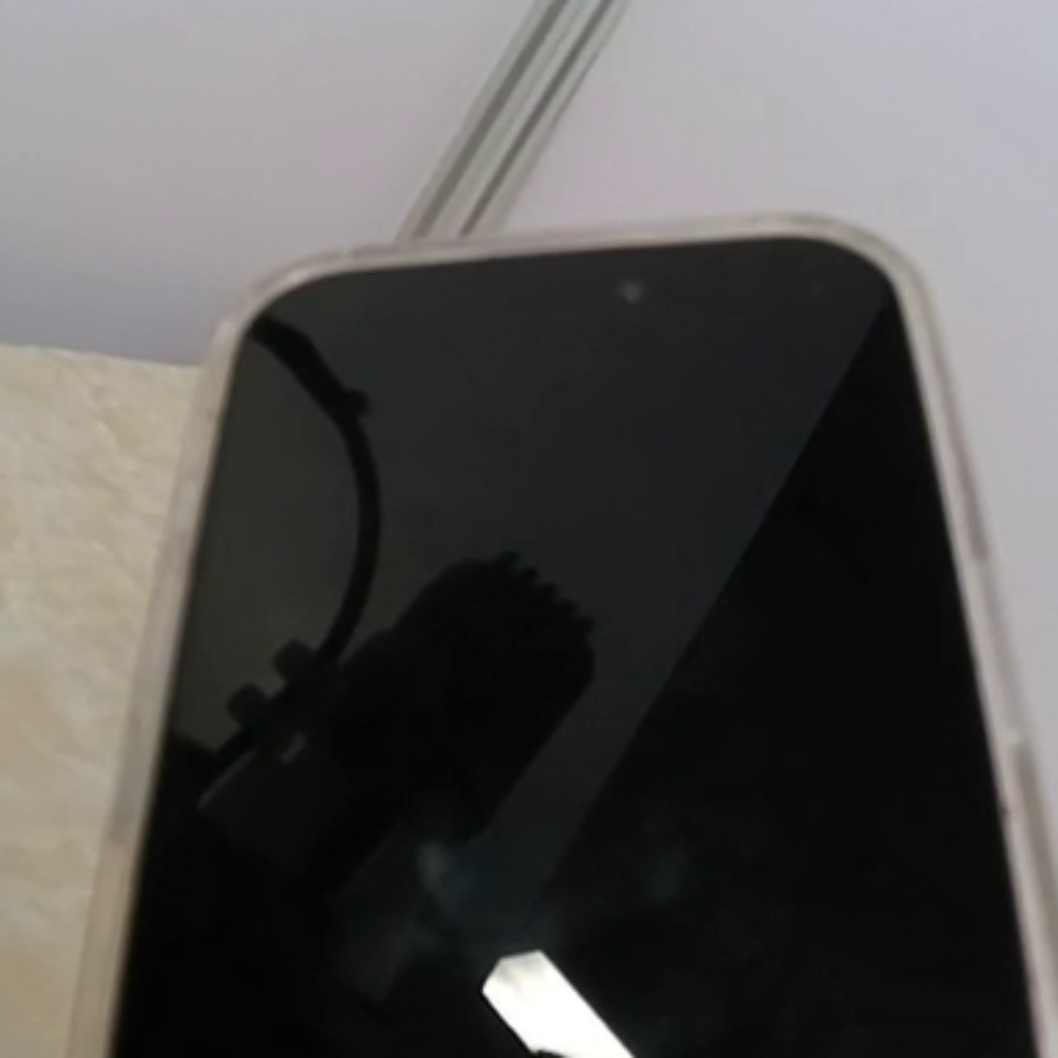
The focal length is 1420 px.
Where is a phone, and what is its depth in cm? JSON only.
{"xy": [576, 926], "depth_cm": 10.6}
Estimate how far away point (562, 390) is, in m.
0.137
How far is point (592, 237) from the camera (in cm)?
14.9
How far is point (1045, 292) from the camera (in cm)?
56.9
